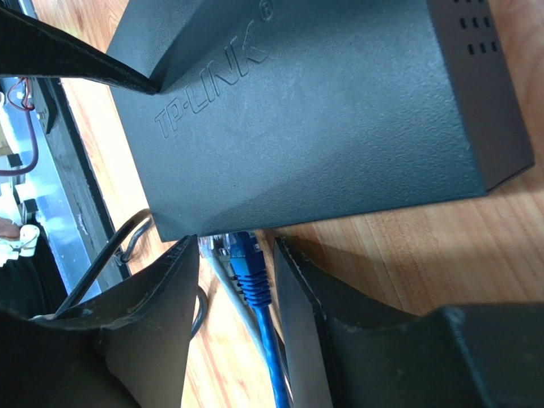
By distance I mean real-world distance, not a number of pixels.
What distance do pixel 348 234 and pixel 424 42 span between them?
0.231ft

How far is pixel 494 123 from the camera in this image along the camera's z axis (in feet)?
0.231

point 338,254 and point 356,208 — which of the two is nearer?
point 356,208

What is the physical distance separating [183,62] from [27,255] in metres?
0.864

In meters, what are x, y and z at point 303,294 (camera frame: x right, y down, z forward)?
(0.007, 0.022, 0.089)

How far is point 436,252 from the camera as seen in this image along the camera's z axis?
0.103 metres

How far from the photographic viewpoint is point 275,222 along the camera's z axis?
11.1cm

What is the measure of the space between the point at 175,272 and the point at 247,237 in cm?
4.8

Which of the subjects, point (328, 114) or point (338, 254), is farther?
point (338, 254)

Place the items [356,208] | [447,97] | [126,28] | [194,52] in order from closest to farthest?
[447,97], [356,208], [194,52], [126,28]

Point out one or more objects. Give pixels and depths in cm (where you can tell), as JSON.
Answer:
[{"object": "pale grey connector", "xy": [207, 246]}, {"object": "blue plug", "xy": [247, 259], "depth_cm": 14.4}]

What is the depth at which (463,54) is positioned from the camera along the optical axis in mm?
67

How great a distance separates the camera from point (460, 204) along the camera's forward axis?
94 mm

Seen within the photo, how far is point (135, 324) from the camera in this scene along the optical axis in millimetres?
61

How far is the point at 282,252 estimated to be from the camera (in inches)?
5.02

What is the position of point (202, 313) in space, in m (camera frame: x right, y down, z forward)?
(-0.045, 0.071, 0.233)

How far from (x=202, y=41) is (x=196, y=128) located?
0.030 metres

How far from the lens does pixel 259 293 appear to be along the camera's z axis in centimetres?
14.7
